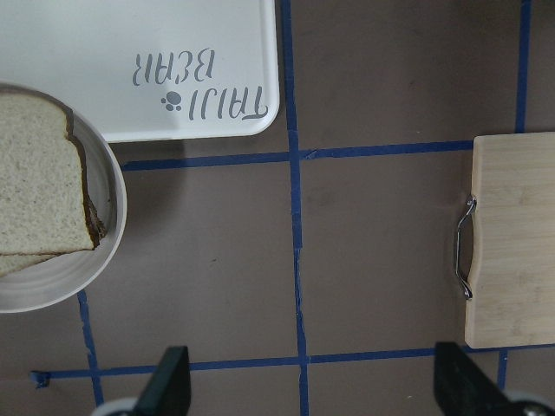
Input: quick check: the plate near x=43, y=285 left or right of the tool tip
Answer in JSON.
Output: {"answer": "left"}
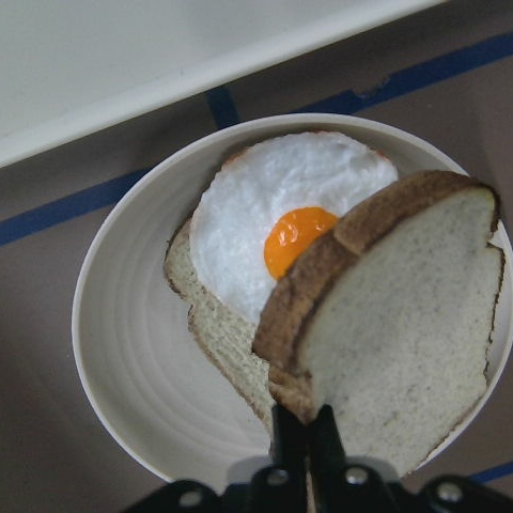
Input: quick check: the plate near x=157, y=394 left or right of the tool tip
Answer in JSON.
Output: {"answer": "left"}
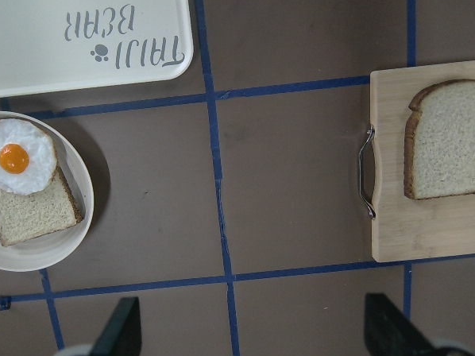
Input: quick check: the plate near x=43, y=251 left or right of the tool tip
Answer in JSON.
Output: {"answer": "left"}
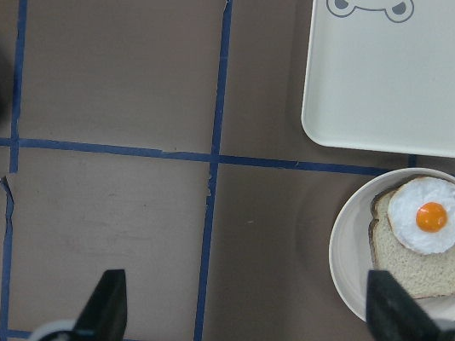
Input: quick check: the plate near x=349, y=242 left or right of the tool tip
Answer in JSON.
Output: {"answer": "right"}
